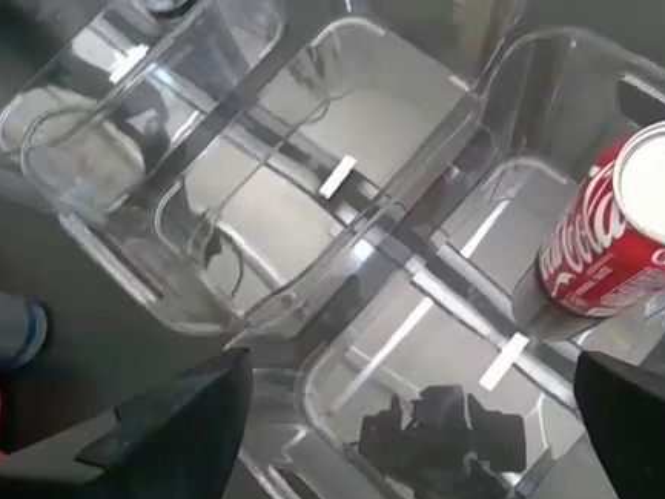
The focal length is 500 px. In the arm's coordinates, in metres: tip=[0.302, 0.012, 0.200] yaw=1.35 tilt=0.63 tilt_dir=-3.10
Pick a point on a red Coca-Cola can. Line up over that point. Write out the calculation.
Red Coca-Cola can: pixel (651, 215)
Spot straight below the gripper: (446, 389)
Offset right in the picture ≈ 0.086 m
Offset up in the picture ≈ 0.063 m
Picture right, in the arm's axes = (cos(yaw), sin(yaw)) = (cos(1.35), sin(1.35)) = (0.219, 0.976)
Picture up, in the arm's axes = (-sin(yaw), cos(yaw)) = (-0.976, 0.219)
Move = offset right · picture right + offset up · picture up = 0.086 · (0.219, 0.976) + 0.063 · (-0.976, 0.219) = (-0.043, 0.098) m
Target = tip + move = (0.302, 0.012) + (-0.043, 0.098) = (0.259, 0.110) m
Length of the move = √((-0.043)² + 0.098²) = 0.107 m
Lined up already (within 0.02 m)? 0.107 ≥ 0.02, so no
